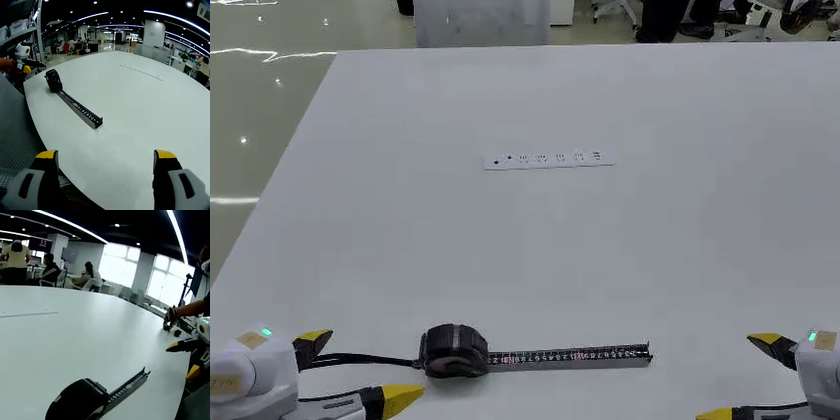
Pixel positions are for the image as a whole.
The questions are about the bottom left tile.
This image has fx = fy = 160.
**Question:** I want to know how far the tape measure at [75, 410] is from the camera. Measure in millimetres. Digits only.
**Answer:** 153

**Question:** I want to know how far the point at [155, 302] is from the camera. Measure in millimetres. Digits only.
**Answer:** 5870

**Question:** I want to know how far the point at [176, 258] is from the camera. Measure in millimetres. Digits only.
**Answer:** 5448

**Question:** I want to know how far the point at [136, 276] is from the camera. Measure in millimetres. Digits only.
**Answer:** 6256

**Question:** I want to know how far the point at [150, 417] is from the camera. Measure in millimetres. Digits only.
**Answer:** 280

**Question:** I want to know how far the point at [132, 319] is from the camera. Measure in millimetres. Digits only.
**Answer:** 1115

